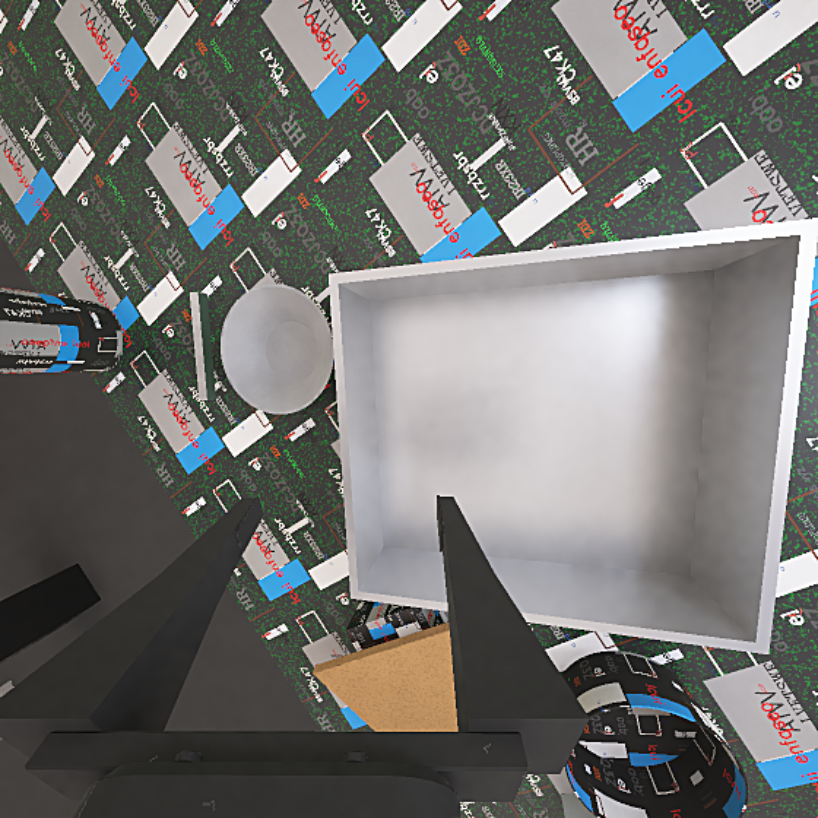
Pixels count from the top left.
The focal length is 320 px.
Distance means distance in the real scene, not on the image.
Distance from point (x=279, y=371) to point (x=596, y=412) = 27.4 cm
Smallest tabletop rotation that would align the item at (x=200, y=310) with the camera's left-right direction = 90°
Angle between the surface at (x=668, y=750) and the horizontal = 0°
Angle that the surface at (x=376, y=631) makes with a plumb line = 90°
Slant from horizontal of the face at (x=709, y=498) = 90°
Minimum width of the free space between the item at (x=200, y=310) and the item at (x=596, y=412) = 16.3 cm
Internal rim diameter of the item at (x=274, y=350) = 10.4 cm
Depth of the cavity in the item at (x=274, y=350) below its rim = 2.5 cm
